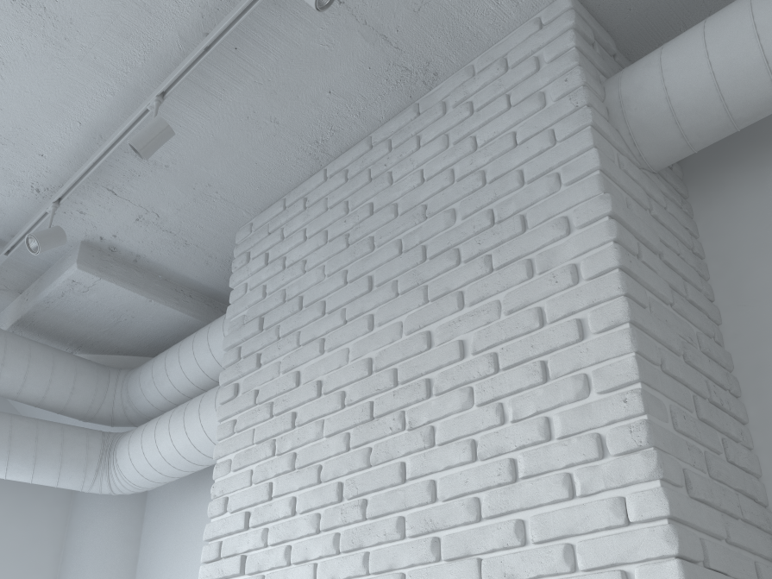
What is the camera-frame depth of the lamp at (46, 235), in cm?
307.3
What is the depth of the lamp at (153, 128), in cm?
255.9
